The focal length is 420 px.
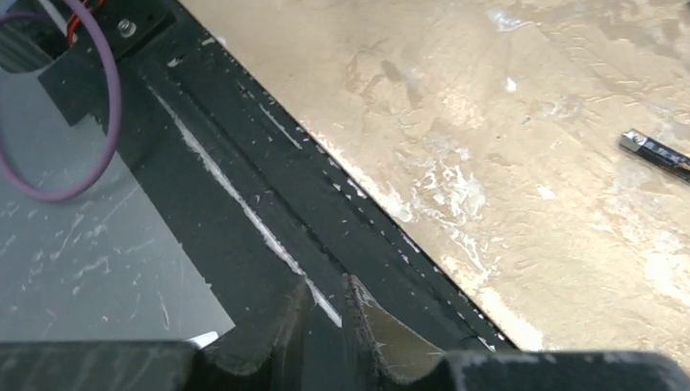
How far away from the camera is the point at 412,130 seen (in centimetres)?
26.1

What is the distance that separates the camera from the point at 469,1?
0.929 feet

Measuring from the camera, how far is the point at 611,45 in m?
0.256

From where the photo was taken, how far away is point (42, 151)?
0.308 m

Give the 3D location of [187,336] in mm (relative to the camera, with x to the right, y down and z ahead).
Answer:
(-95, 85, 244)

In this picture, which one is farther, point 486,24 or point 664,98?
point 486,24

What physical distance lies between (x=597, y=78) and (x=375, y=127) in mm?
132

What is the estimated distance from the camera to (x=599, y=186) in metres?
0.232

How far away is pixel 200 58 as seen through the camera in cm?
31.1

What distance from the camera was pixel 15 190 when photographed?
301mm

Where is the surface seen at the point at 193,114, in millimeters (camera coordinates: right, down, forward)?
(-108, -58, 296)

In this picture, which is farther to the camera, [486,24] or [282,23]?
[282,23]

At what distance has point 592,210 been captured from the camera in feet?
0.750

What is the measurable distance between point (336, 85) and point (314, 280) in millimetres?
129

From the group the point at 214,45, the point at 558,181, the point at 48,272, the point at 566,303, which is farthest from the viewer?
the point at 214,45

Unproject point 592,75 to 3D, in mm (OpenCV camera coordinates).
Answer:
(145, -70, 252)

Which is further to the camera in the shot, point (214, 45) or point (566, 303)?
point (214, 45)

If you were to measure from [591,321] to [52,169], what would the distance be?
1.193 ft

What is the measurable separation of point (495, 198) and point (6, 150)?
360 millimetres

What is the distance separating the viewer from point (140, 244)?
0.882 feet

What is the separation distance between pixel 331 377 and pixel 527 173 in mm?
158

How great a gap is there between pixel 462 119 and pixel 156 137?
20.9 centimetres

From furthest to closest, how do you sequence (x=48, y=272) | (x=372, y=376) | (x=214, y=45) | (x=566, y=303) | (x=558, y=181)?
(x=214, y=45)
(x=48, y=272)
(x=558, y=181)
(x=566, y=303)
(x=372, y=376)
